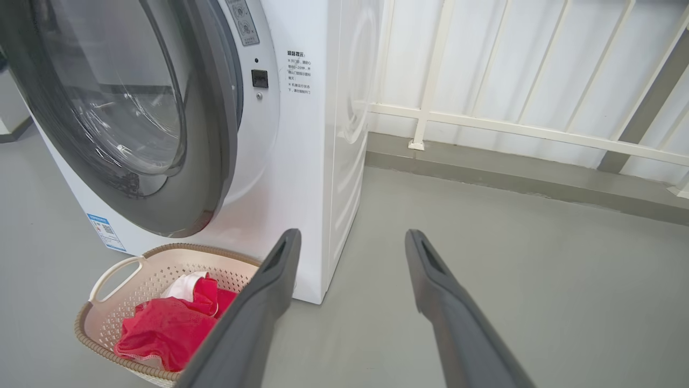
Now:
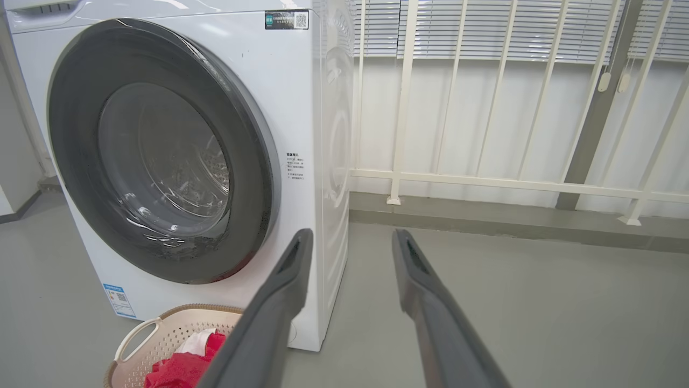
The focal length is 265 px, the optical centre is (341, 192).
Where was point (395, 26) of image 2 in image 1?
out of view
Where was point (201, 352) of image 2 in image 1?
[189, 297]
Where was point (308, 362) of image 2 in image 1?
[308, 316]
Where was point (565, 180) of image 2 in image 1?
[620, 137]
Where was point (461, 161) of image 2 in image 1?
[501, 105]
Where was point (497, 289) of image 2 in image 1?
[523, 253]
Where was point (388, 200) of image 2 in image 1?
[411, 144]
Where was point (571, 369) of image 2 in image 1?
[600, 350]
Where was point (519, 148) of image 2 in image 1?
[574, 93]
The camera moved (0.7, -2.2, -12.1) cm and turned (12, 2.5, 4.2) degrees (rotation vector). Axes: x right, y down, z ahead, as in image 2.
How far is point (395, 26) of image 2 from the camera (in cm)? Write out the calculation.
Same point in image 1: out of view, so can't triangulate
Depth by eye ≈ 110.6 cm
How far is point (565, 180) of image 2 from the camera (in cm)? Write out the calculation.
Same point in image 1: (620, 137)
Lens distortion: too large to triangulate
Depth by eye ≈ 122.3 cm
